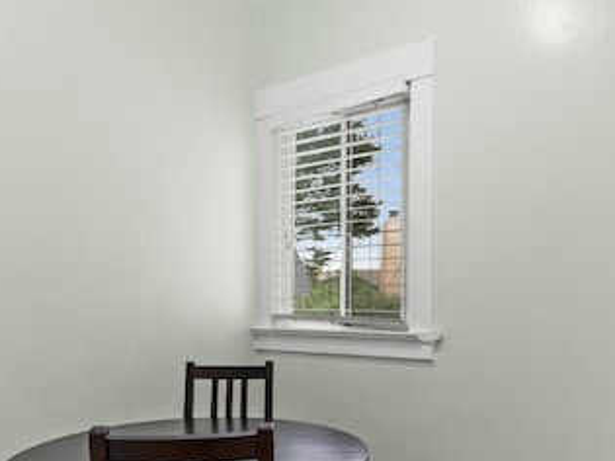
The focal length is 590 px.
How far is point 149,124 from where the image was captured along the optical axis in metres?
2.72

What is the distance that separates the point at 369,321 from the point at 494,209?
2.53 feet

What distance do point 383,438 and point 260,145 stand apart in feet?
5.32

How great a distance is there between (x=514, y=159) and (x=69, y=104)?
174 centimetres

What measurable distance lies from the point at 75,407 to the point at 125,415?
0.23 meters

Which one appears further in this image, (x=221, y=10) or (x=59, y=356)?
(x=221, y=10)

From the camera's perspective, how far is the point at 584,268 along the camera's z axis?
209cm

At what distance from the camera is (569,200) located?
2160mm

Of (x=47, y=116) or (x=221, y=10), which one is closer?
(x=47, y=116)

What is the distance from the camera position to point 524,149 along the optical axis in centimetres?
229

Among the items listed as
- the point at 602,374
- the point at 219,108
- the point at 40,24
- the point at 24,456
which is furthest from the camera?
the point at 219,108

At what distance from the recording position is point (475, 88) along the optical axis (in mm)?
2450

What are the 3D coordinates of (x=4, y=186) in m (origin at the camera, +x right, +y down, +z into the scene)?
(-1.08, -0.14, 2.20)

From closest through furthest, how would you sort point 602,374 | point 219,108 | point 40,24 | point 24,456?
point 24,456 < point 602,374 < point 40,24 < point 219,108

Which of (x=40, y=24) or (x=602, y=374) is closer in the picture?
(x=602, y=374)

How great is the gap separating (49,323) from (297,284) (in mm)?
1215

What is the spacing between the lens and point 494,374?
7.41 ft

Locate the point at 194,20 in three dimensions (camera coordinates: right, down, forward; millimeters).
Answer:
(-531, -973, 2980)

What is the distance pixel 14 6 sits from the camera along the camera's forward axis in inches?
91.2

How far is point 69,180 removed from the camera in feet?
7.86

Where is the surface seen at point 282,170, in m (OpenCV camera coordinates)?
(-0.13, -0.30, 3.17)

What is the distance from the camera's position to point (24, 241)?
2235 mm

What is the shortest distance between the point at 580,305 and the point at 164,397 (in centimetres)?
177
